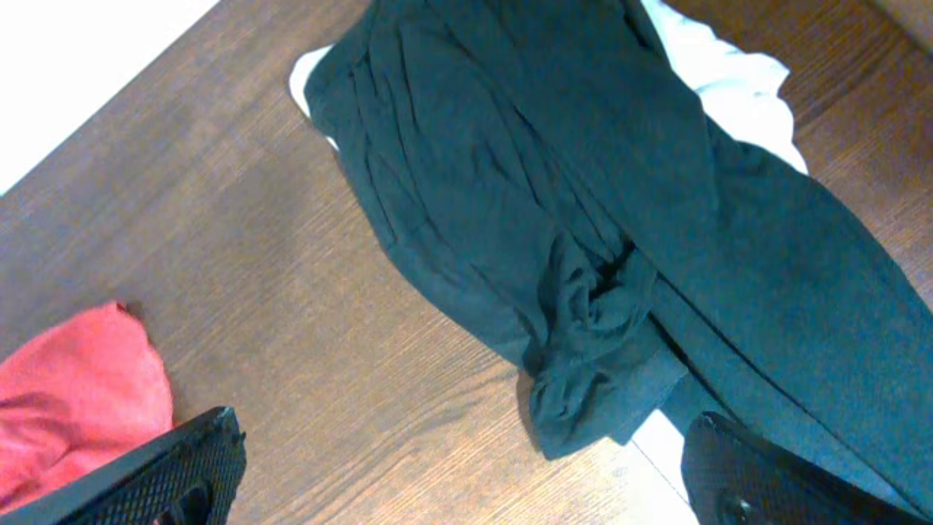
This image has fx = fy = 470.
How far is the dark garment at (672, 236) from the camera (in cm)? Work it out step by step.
True size ~ 23.8 cm
Endpoints: (534, 377), (759, 149)
Size in pixels = sqrt((759 - 534)**2 + (377 - 149)**2) = 320 px
Depth = focal length * true size / size in pixels = 470 * 23.8 / 320 = 35.0 cm
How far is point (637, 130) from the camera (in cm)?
35.3
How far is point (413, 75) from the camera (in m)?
0.373
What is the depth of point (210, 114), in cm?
42.4
